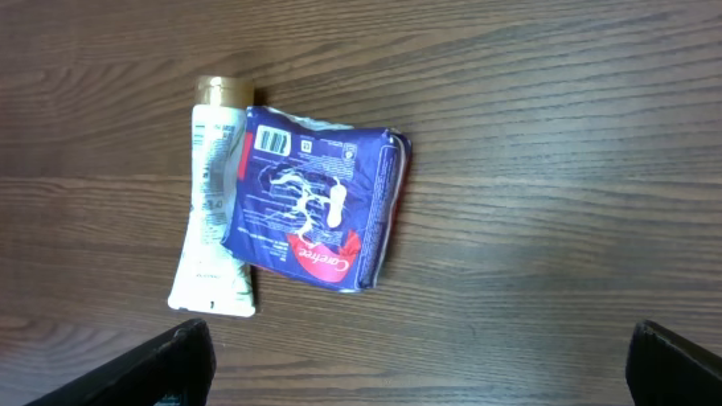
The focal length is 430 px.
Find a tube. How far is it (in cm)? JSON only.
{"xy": [212, 286], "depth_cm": 37.9}
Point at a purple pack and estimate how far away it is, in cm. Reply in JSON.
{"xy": [320, 175], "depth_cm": 31.9}
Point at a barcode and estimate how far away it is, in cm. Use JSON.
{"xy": [273, 139], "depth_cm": 33.5}
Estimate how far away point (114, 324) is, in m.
0.451
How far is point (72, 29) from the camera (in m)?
0.479
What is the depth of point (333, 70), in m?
0.384
